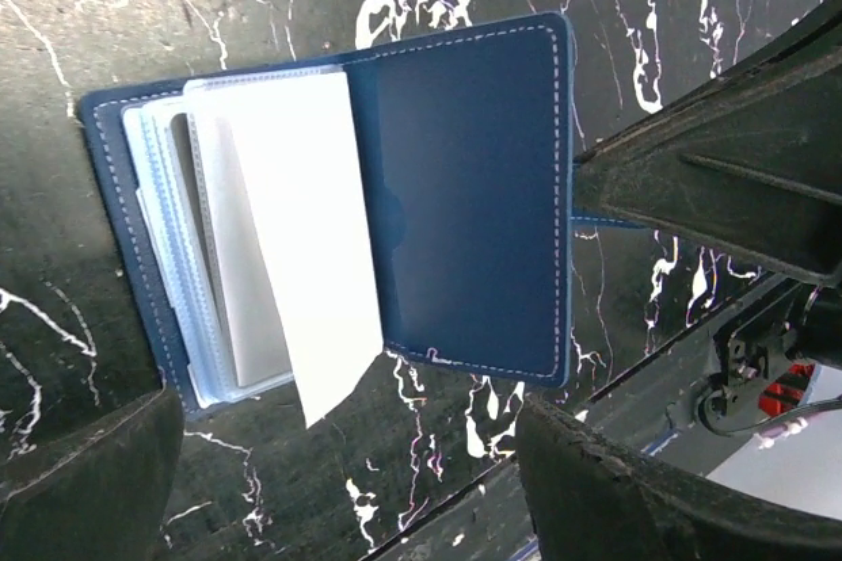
Please say distance from gripper finger tip until the small navy bifold card holder at <336, 189>. Answer in centimeters.
Answer: 7.3 cm
